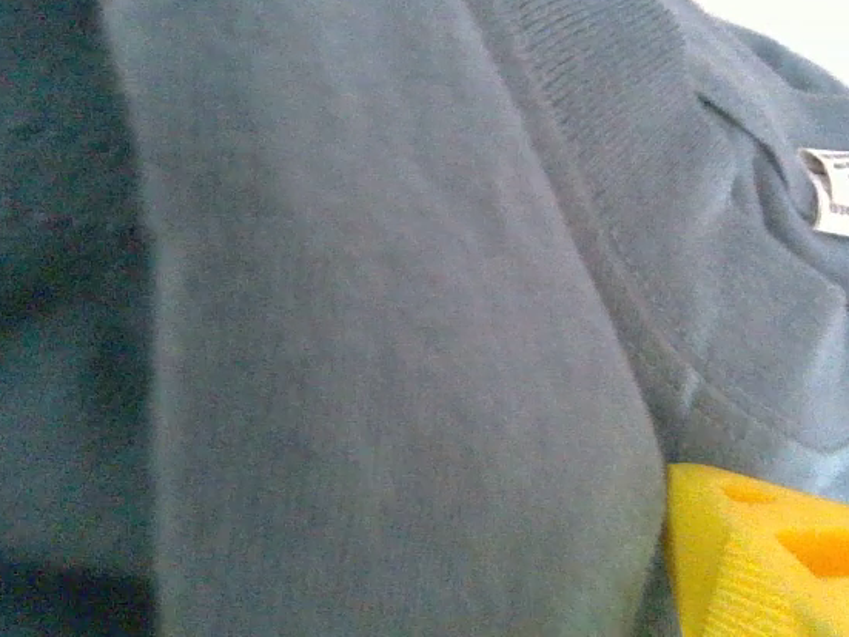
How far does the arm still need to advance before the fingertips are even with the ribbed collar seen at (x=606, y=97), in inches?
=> ~1.4 in
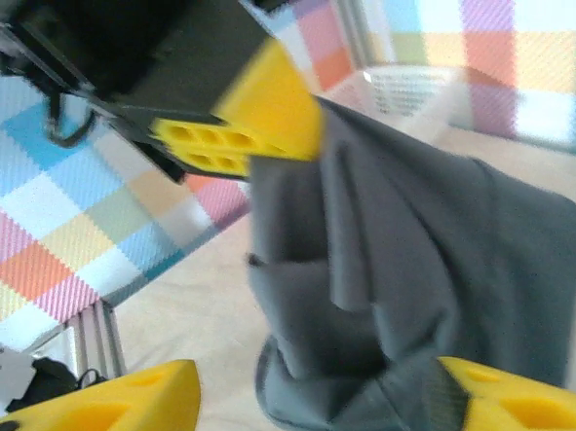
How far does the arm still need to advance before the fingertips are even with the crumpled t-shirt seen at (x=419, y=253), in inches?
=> ~2.4 in
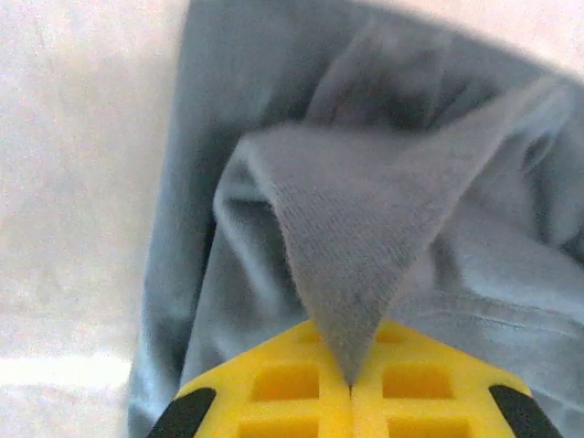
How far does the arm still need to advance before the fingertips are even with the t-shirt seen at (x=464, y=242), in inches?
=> ~2.8 in
